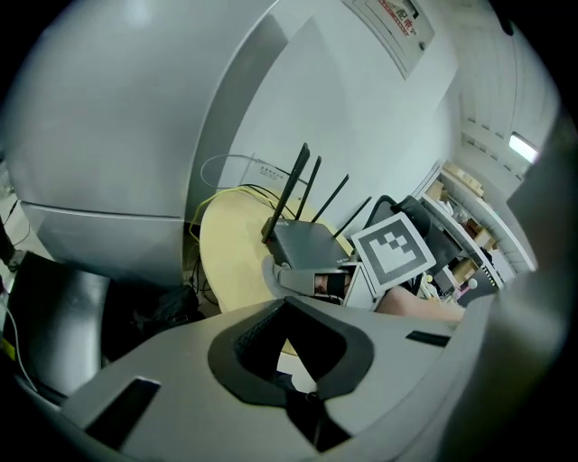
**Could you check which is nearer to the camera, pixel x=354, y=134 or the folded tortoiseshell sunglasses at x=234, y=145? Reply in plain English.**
No folded tortoiseshell sunglasses in view, so I can't say.

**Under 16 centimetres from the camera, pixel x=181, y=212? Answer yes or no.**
No

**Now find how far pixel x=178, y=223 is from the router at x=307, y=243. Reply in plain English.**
Measured in 3D, the distance from the router at x=307, y=243 to pixel x=178, y=223 is 31.7 centimetres.

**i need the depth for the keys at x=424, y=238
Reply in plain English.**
No keys in view, so I can't say.

